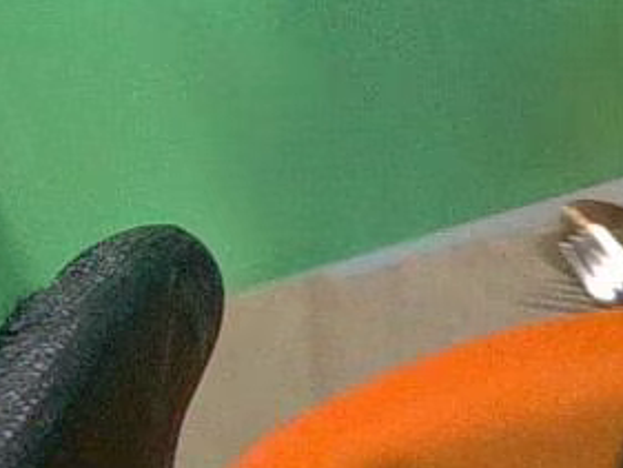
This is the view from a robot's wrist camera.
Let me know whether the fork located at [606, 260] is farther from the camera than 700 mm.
No
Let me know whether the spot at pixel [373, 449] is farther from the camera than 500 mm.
No
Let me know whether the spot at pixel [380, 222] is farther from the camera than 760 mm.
No
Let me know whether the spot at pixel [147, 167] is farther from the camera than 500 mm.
No
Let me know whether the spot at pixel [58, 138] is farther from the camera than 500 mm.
No
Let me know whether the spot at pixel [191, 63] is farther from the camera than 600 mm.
No
